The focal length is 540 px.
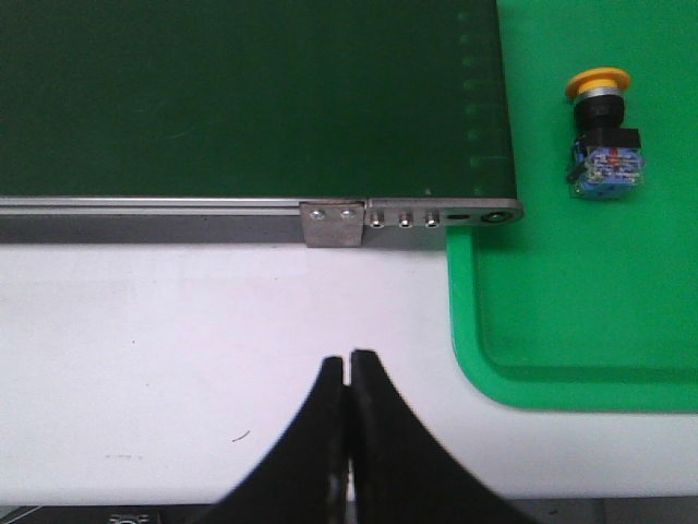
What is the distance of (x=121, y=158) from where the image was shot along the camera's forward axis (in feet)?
0.88

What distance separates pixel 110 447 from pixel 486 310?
22.4 cm

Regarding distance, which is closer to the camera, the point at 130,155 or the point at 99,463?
the point at 130,155

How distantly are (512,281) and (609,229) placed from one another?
72mm

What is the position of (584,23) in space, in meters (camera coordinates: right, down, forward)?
(0.169, -0.160, 0.384)

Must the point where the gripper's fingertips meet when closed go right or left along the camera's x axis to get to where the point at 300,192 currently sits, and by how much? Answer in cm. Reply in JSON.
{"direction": "left", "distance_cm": 2.5}

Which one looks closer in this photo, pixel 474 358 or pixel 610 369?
pixel 474 358

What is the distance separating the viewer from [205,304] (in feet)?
1.04

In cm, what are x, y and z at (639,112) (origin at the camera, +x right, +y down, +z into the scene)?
(19.7, -9.1, 36.4)

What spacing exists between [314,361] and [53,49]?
8.59 inches

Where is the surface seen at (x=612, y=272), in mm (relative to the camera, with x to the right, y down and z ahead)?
(162, 14, 328)

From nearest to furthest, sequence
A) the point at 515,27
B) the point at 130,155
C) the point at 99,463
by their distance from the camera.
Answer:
1. the point at 130,155
2. the point at 99,463
3. the point at 515,27

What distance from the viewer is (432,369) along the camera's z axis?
0.31 metres

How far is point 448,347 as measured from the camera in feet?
1.03

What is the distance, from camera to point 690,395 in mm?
282

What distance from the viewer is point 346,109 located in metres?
0.28

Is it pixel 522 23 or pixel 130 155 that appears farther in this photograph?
pixel 522 23

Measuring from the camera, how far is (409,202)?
0.871 feet

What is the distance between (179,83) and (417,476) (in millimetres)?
260

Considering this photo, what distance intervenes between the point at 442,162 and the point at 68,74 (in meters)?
0.20

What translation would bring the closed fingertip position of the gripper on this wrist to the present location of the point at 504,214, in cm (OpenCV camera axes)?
(7.8, -5.0, 15.9)

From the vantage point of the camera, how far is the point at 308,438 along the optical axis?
80 mm

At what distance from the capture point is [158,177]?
0.27 m

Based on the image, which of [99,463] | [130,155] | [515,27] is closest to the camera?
[130,155]

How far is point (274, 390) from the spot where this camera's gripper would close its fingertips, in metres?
0.20

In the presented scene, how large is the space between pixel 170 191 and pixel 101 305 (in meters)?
0.10

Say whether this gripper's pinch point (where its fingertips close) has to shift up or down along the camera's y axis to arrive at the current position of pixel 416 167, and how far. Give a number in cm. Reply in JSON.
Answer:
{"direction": "up", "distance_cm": 7.3}
